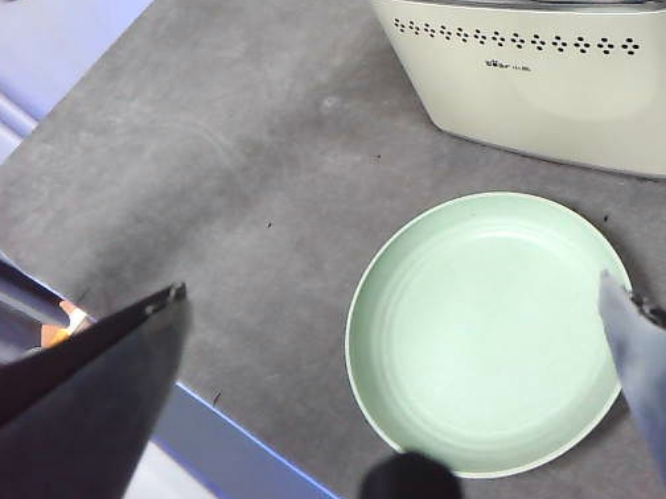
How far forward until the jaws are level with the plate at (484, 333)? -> 24.0 centimeters
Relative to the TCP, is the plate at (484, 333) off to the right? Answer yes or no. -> yes
